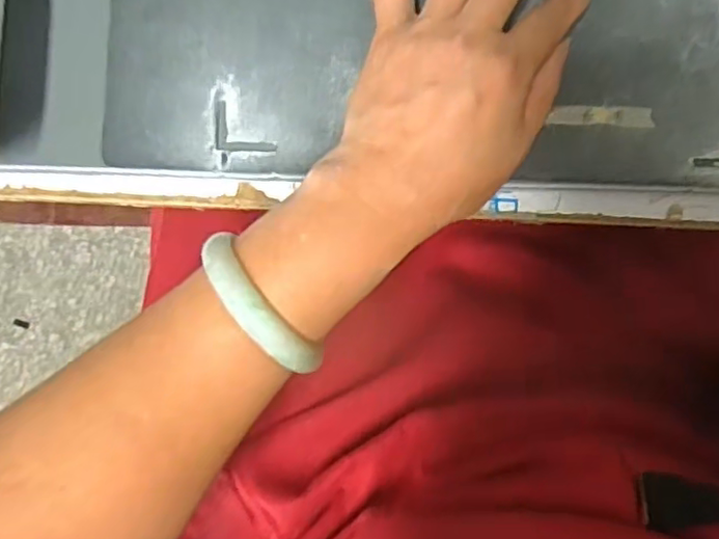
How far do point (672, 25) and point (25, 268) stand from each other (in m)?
1.063

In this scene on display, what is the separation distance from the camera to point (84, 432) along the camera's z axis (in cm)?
24.8

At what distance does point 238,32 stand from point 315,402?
207 millimetres

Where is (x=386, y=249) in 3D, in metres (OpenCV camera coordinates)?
(0.013, -0.009, 0.263)

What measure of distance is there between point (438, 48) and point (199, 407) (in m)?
0.166

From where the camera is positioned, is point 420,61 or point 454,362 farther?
point 454,362

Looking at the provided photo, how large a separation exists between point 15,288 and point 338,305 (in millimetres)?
986

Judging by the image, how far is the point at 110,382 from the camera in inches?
10.09

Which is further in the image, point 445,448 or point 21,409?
point 445,448

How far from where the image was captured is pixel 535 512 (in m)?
0.316

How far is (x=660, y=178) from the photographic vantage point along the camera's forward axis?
28.9cm

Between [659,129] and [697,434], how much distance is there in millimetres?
191

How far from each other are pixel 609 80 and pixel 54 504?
0.283 metres

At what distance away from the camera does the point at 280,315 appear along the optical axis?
0.833 feet

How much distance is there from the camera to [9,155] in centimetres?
29.6

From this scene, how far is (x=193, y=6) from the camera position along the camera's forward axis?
0.294 meters

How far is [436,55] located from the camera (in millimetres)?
247

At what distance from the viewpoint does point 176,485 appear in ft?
0.847

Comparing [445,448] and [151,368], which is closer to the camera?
[151,368]

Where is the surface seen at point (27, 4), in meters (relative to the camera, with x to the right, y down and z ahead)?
(-0.144, -0.119, 0.290)

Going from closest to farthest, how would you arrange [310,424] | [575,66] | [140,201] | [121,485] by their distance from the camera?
[121,485], [575,66], [140,201], [310,424]

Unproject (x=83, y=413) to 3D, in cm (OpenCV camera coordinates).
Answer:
(-9.4, 4.8, 25.2)

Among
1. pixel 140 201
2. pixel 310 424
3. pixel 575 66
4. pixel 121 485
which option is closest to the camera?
pixel 121 485
